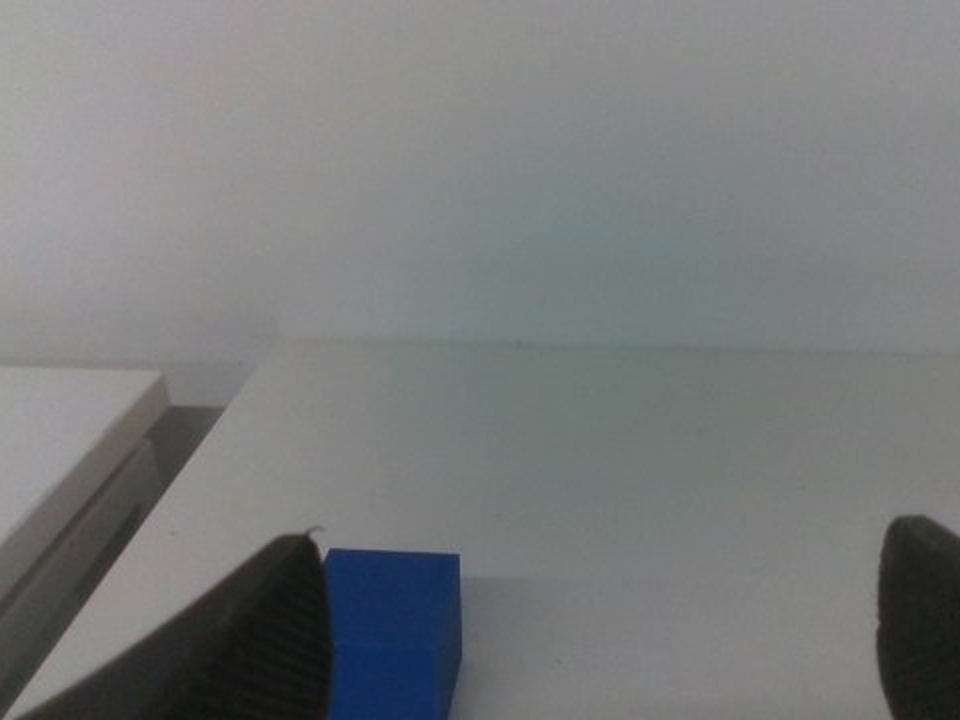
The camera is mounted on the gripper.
(1) Give me the depth of the blue cube seen at <395, 631>. Report lengths in meters. Return JSON.
Solution: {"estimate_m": 0.308}
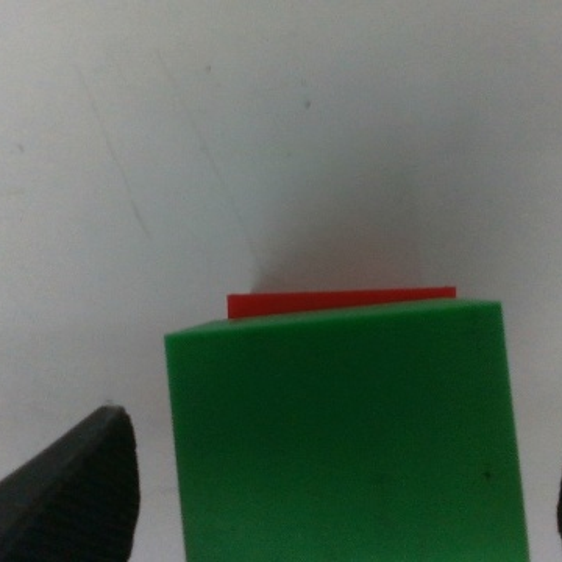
(2) Give me the depth of the green cube. Report lengths in meters. Return JSON.
Solution: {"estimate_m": 0.111}
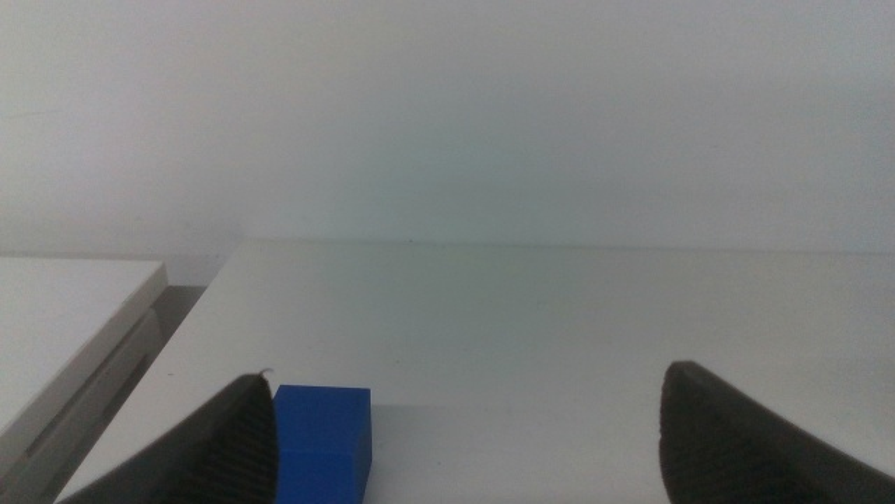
(3) Give me the depth of the blue cube seen at <323, 441>. Report lengths in meters. Return JSON.
Solution: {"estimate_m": 0.310}
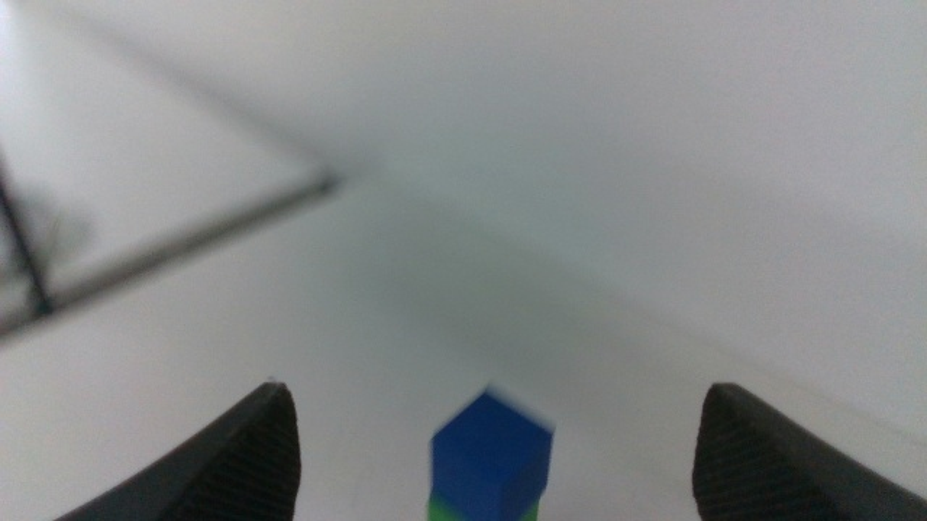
(4) Give me the depth of the blue cube. Report lengths in meters. Return JSON.
Solution: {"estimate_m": 0.339}
